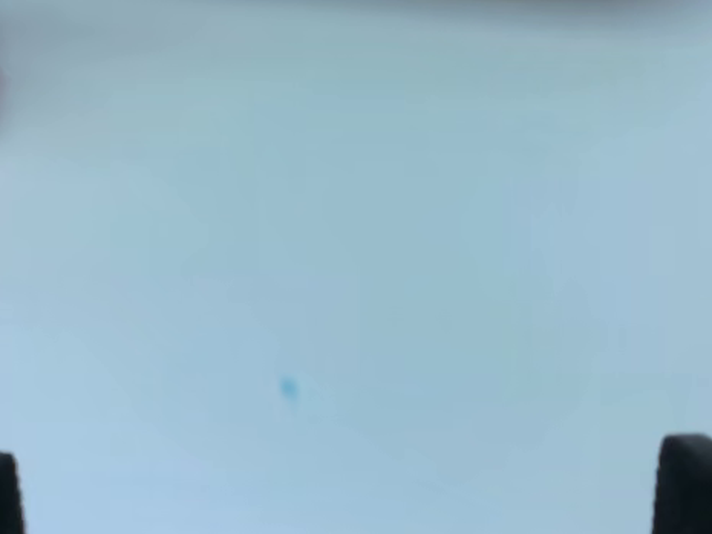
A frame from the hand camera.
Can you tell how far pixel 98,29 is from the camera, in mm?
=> 423 mm.
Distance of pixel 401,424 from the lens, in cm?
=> 37.9 cm.
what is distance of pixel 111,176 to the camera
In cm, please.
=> 40.7 cm.
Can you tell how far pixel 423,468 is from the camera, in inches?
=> 14.8 in.
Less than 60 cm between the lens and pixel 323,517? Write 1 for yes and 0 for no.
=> 1
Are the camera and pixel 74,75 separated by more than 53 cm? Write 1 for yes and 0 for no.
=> 0
